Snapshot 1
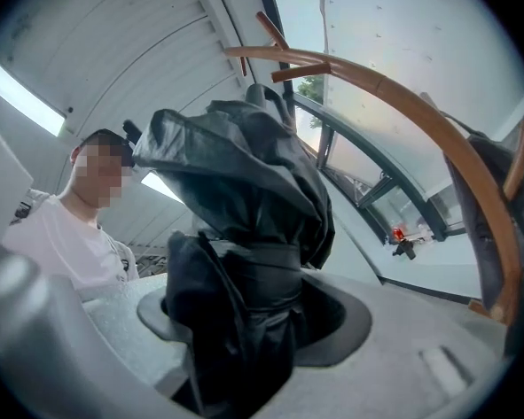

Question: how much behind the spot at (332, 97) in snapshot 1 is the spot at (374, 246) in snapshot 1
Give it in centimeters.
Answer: 55 centimeters.

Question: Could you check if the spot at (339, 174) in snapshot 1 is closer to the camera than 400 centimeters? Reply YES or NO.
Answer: YES.

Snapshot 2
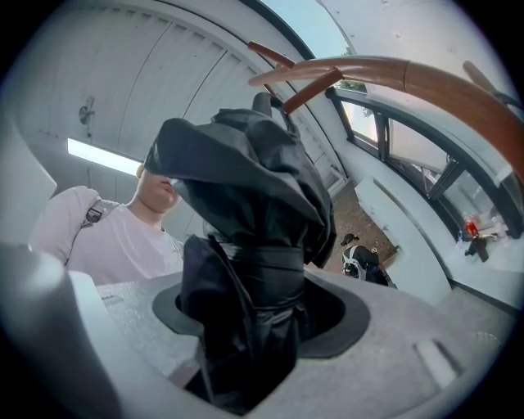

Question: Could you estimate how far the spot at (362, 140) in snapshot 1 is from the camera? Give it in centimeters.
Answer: 96 centimeters.

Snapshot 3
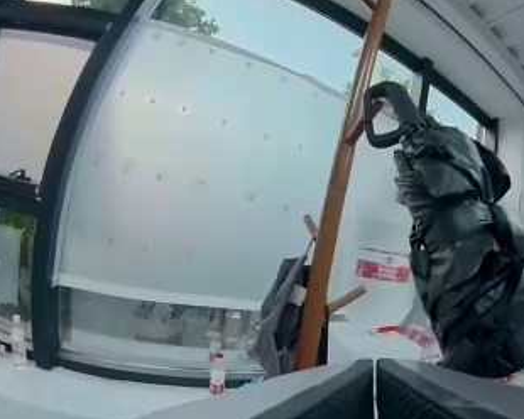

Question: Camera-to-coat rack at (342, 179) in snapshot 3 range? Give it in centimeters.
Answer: 40 centimeters.

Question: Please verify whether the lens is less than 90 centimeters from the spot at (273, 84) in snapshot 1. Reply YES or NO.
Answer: NO.

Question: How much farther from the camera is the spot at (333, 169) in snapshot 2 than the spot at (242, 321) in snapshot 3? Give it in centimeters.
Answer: 128 centimeters.

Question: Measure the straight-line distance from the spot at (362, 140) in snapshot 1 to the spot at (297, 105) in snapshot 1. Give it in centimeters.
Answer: 88 centimeters.

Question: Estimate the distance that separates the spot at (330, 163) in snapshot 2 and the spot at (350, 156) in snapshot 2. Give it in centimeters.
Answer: 84 centimeters.

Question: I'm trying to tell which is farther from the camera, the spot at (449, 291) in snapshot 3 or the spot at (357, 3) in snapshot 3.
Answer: The spot at (357, 3) in snapshot 3.

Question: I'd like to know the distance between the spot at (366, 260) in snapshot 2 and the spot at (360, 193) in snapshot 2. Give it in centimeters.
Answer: 94 centimeters.

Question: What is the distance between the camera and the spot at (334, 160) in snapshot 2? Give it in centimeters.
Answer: 218 centimeters.

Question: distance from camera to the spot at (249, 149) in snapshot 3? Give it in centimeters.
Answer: 129 centimeters.

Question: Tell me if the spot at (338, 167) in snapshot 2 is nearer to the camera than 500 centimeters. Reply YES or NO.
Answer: YES.

